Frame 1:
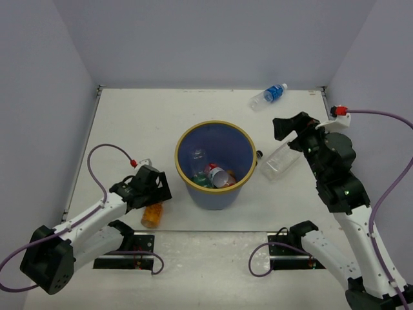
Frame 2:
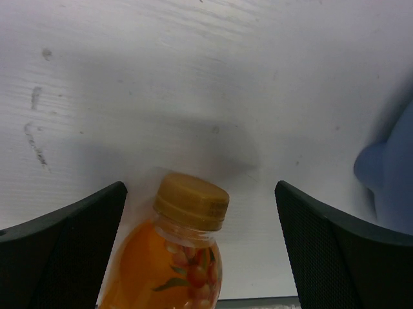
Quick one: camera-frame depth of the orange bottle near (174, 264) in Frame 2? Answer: 122 millimetres
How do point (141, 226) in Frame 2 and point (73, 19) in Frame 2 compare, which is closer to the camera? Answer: Point (73, 19) in Frame 2
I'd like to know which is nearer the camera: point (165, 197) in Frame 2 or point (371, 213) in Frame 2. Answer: Point (165, 197) in Frame 2
